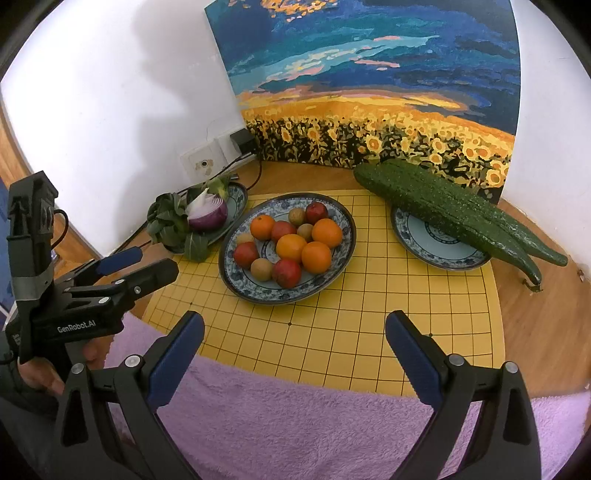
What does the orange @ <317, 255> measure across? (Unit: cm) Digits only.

3.1

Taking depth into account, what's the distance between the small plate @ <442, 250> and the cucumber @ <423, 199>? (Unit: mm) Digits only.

64

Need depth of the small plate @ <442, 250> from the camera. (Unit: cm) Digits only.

22.4

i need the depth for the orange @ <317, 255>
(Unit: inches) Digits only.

9.2

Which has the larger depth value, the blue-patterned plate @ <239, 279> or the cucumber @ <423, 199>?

blue-patterned plate

